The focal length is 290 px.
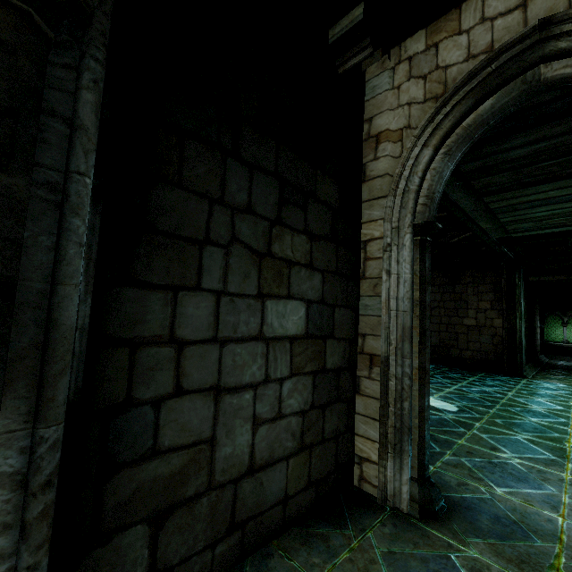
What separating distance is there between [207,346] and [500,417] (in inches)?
268

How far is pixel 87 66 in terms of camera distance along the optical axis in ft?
3.62

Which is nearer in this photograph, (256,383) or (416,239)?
(256,383)

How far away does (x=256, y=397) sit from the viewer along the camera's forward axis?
2.42 metres

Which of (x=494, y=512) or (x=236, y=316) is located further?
(x=494, y=512)

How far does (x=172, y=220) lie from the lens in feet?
6.41

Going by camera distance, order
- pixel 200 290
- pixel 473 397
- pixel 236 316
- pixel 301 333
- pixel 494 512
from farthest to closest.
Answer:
pixel 473 397 > pixel 494 512 > pixel 301 333 > pixel 236 316 > pixel 200 290

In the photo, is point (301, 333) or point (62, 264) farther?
point (301, 333)

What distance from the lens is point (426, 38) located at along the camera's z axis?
3277mm

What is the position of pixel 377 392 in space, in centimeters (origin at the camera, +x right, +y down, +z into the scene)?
(105, 122, 328)

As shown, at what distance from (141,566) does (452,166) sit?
173 inches

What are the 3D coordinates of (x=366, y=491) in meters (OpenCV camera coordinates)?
(0.92, 2.34, 3.26)

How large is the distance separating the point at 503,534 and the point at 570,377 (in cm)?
1247

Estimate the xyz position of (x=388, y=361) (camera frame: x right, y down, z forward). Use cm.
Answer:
(114, 84, 318)

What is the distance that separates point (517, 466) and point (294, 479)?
3.50 meters

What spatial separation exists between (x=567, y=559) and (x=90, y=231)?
435 cm

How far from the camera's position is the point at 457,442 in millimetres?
4676

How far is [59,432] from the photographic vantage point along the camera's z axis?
1.02m

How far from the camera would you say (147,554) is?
1.78m

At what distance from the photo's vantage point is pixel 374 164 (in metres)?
3.61

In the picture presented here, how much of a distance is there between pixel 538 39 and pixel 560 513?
184 inches

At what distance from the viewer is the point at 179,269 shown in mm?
1975

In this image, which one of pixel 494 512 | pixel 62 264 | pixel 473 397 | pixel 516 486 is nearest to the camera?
pixel 62 264
